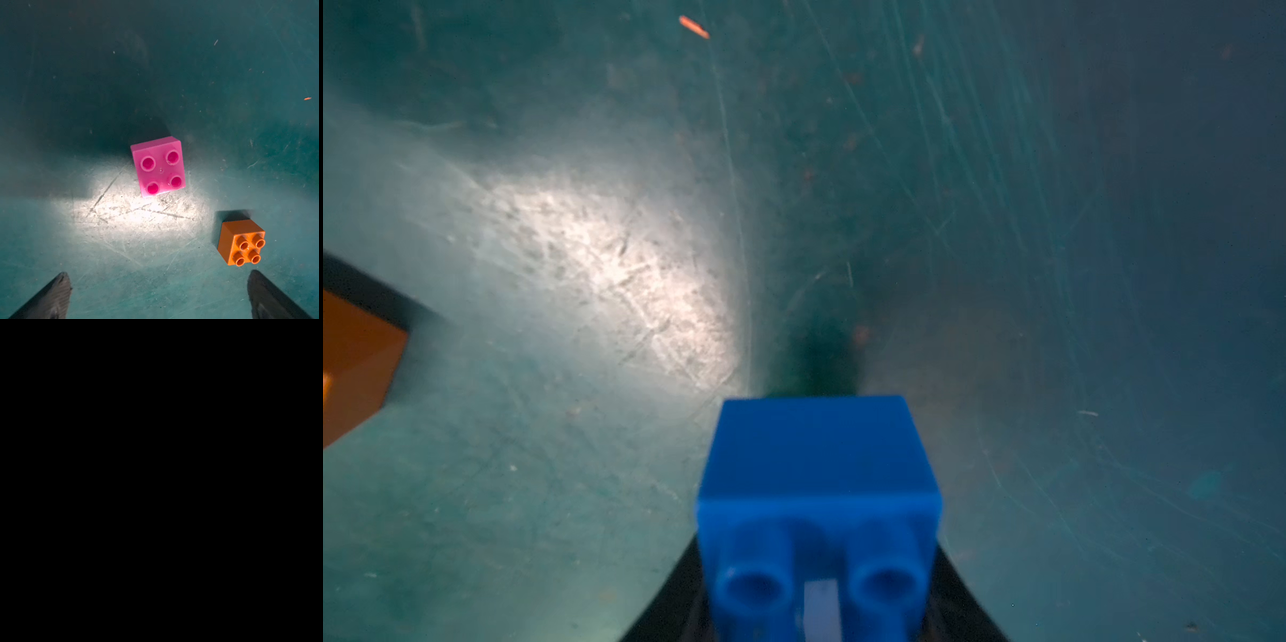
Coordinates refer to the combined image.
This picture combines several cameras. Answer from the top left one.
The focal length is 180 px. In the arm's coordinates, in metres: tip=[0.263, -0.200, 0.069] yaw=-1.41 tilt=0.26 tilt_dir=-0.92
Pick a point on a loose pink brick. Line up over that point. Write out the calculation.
Loose pink brick: pixel (158, 166)
Going straight down, the gripper lands at: (144, 211)
Error right in the picture ≈ 0.008 m
Error up in the picture ≈ 0.041 m
Picture right, in the arm's axes = (cos(yaw), sin(yaw)) = (cos(-1.41), sin(-1.41)) = (0.160, -0.987)
Picture up, in the arm's axes = (-sin(yaw), cos(yaw)) = (0.987, 0.160)
Move = error right × picture right + error up × picture up = 0.008 × (0.160, -0.987) + 0.041 × (0.987, 0.160) = (0.042, -0.001) m
Target = tip + move = (0.263, -0.200) + (0.042, -0.001) = (0.305, -0.201) m
Distance to move = √(0.042² + (-0.001)²) = 0.042 m
Lined up to begin with (within 0.02 m)? 0.042 ≥ 0.02, so no
